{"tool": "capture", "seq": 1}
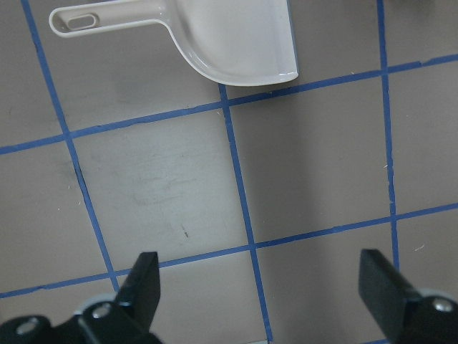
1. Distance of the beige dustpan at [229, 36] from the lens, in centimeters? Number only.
46.2
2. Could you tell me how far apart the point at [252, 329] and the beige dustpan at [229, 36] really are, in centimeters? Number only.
48.7
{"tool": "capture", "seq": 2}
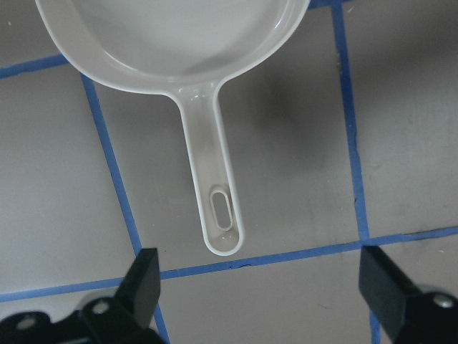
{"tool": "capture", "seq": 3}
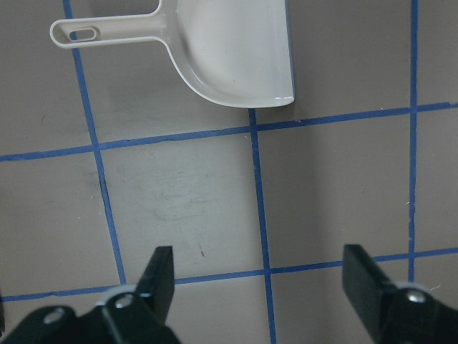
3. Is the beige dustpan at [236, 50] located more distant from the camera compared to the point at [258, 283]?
no
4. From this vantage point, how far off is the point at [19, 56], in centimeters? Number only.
47.2
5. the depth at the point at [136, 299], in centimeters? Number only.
10.2
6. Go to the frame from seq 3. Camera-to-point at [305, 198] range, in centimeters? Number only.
52.2
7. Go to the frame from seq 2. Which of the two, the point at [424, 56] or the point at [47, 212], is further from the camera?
point at [47, 212]
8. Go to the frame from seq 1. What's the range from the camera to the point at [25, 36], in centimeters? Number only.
45.6
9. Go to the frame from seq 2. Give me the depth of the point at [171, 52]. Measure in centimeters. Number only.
30.5
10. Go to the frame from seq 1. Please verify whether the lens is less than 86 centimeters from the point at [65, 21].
yes
